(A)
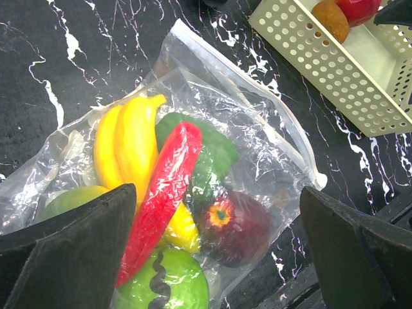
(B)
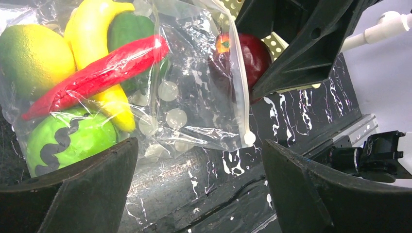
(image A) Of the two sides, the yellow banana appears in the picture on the left.
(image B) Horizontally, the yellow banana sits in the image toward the left.
